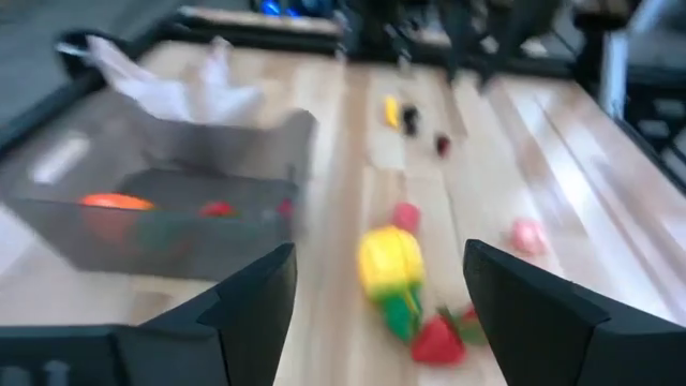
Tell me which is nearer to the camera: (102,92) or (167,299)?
(167,299)

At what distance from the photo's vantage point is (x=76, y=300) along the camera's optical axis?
0.246m

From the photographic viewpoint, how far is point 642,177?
41.4 centimetres

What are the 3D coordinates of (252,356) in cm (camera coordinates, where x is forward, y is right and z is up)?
(7.2, -2.0, -3.3)

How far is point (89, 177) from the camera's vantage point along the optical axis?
0.298 m

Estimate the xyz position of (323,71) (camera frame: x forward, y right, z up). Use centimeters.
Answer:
(55.4, -3.7, 20.0)

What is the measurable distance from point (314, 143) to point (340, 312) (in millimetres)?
216

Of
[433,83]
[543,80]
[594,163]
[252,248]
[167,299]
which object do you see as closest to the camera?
[252,248]

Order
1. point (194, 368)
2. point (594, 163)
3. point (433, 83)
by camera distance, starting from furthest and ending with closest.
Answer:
point (433, 83)
point (594, 163)
point (194, 368)

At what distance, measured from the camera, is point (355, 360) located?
232mm

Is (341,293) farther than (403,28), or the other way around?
(403,28)

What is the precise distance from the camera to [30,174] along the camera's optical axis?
0.242m

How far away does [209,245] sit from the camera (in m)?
0.226

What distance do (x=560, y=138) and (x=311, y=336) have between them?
0.421m

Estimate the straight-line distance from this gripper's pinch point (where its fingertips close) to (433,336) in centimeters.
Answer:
14.4

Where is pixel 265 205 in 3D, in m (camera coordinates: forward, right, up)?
(0.329, -0.077, -0.008)

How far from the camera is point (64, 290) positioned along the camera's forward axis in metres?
0.252

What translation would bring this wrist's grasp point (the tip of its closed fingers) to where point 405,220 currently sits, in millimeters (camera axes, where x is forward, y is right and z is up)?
(197, 42, -2)

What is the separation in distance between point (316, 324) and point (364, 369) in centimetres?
4.5

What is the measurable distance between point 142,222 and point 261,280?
171 millimetres

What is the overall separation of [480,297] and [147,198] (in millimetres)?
321

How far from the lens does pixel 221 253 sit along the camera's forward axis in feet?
0.767

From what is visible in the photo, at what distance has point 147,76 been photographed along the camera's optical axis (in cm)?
44.8

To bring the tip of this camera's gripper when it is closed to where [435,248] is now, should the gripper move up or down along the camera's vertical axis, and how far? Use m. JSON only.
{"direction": "down", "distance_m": 0.027}

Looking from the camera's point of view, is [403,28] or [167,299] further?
[403,28]

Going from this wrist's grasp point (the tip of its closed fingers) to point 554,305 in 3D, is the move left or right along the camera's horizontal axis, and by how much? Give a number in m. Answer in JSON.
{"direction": "right", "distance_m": 0.030}

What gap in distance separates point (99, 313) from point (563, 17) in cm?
41.8
